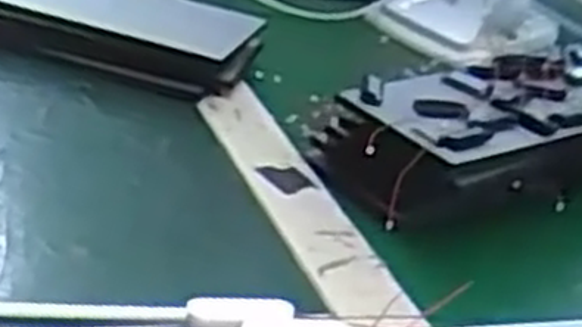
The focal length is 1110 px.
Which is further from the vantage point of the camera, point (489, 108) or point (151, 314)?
point (489, 108)

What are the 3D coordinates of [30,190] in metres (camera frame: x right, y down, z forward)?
(-0.129, 0.013, 0.539)

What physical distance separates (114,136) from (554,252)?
244mm

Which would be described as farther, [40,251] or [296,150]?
[296,150]

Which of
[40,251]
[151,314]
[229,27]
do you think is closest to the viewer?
[151,314]

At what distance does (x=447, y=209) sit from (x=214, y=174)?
126 mm

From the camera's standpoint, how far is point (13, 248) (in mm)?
487

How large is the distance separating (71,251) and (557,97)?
279 mm

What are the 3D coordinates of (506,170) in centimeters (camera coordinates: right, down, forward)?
(10.5, 0.4, 56.7)

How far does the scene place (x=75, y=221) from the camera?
20.47 inches

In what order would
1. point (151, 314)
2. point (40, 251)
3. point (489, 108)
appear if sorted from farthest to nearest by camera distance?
point (489, 108) → point (40, 251) → point (151, 314)

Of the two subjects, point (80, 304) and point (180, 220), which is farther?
point (180, 220)

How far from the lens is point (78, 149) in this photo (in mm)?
589

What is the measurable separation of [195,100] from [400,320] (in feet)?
0.744

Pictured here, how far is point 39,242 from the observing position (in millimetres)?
497

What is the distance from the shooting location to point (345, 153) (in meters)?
0.595

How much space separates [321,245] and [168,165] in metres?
0.104

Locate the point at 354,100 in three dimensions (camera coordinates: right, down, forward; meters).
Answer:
(0.031, -0.031, 0.568)

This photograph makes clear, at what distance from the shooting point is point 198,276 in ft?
1.563

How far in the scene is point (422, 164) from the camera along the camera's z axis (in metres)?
0.532

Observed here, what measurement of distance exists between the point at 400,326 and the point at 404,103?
0.145m

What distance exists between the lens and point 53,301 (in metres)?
0.449

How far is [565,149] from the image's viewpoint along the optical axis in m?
0.591
